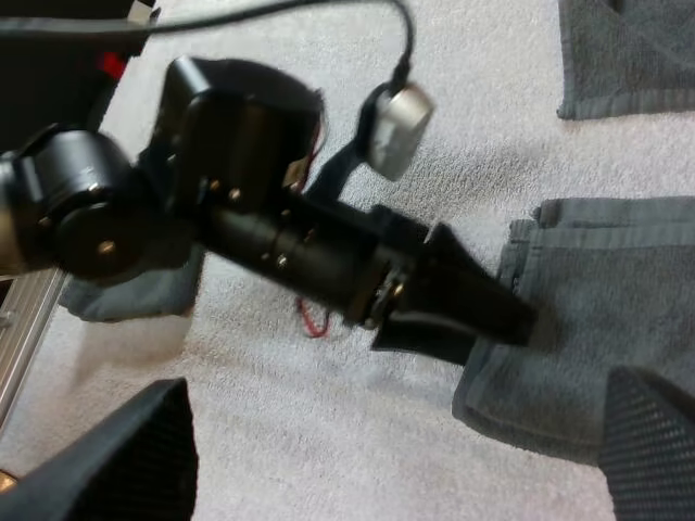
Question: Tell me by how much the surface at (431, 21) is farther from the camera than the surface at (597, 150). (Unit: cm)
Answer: About 13.0 centimetres

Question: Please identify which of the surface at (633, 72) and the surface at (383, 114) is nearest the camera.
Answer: The surface at (383, 114)

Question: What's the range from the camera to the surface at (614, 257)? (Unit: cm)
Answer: About 40.0 centimetres

